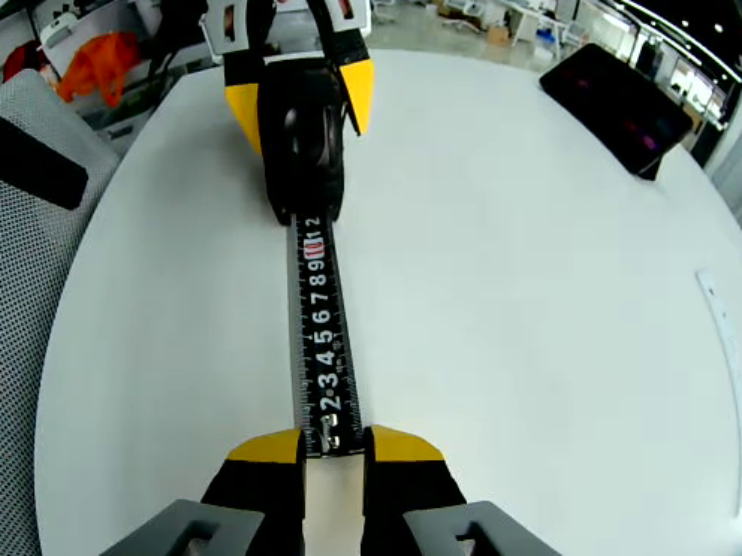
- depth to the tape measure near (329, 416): 12cm
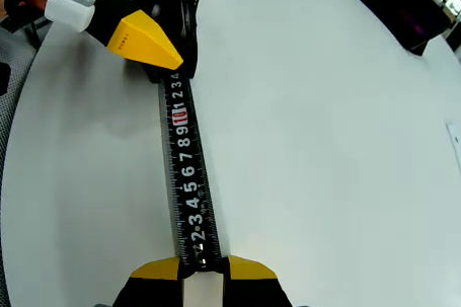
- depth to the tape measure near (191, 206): 12cm
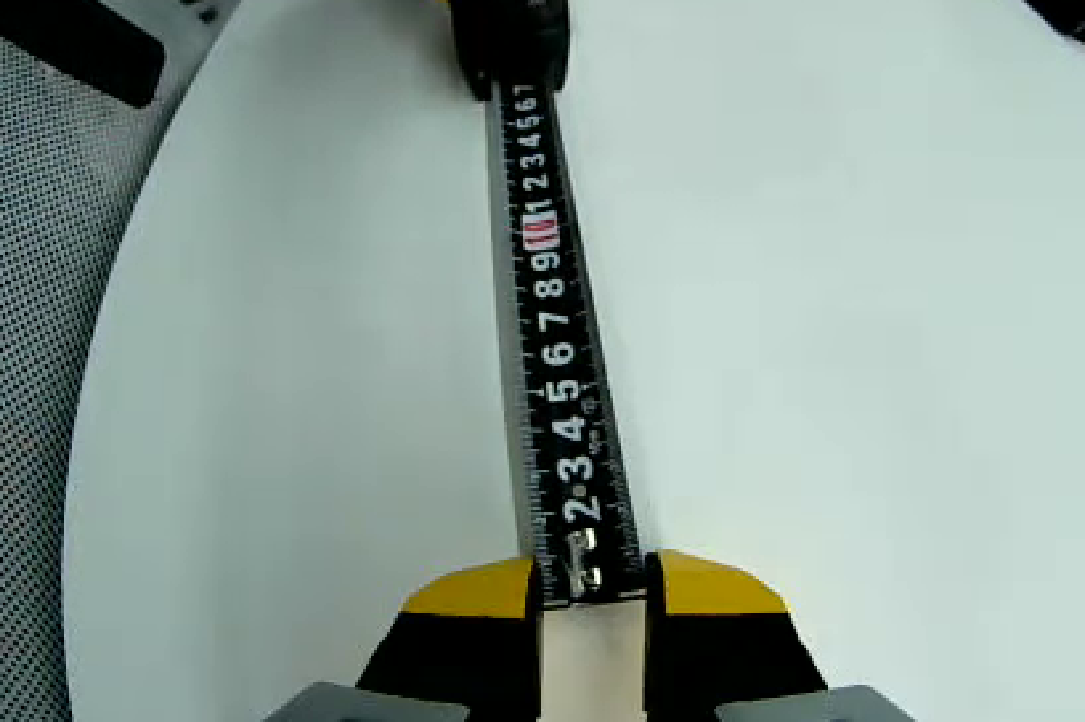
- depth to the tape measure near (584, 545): 11cm
